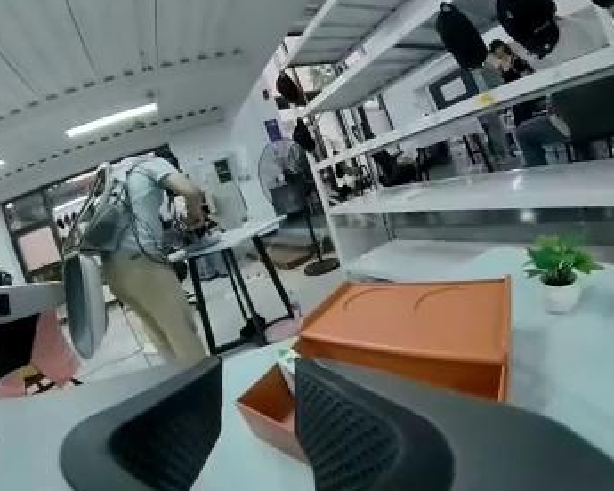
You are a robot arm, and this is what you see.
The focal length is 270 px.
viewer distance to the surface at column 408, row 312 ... 13.3 inches
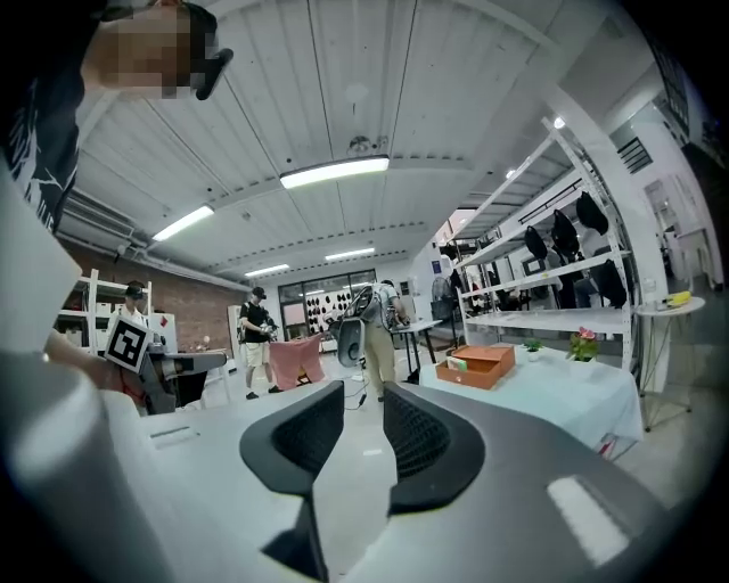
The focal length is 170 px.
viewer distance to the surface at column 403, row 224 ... 151.4 inches
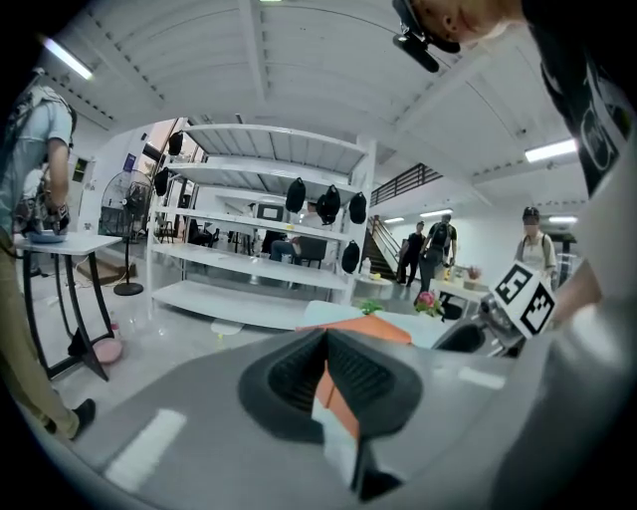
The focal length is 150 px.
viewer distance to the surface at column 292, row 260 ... 90.0 inches
